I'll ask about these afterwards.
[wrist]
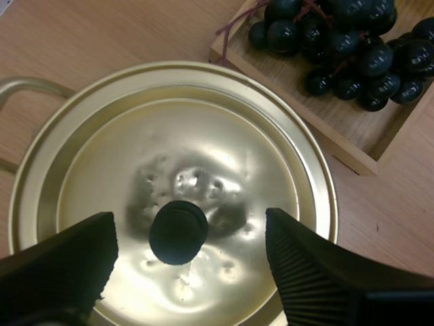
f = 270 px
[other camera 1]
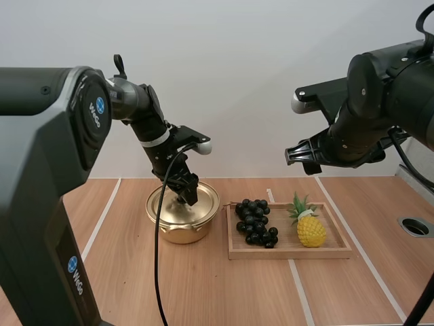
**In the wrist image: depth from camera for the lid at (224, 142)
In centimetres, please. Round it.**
approximately 14 centimeters

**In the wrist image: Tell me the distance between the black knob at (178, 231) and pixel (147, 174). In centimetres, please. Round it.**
approximately 4 centimeters

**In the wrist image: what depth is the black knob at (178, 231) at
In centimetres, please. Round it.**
approximately 12 centimeters

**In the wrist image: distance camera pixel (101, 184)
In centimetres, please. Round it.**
approximately 14 centimeters

